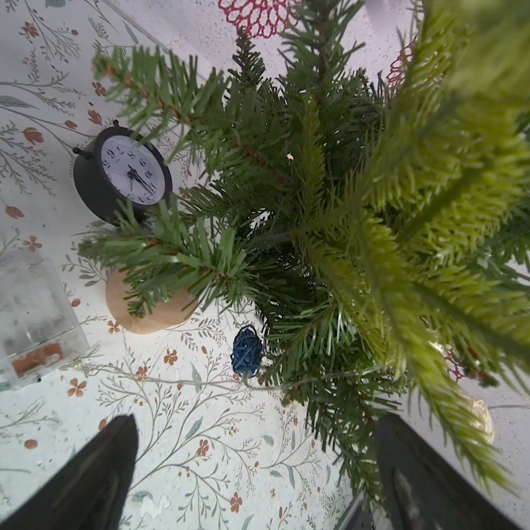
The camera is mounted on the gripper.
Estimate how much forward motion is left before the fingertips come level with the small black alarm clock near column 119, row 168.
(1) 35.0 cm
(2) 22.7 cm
2
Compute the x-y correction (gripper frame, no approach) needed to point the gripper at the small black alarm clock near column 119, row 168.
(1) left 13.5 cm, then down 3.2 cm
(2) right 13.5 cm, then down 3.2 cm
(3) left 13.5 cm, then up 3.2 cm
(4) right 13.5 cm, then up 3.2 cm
3
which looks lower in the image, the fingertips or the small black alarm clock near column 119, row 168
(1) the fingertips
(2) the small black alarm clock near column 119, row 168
1
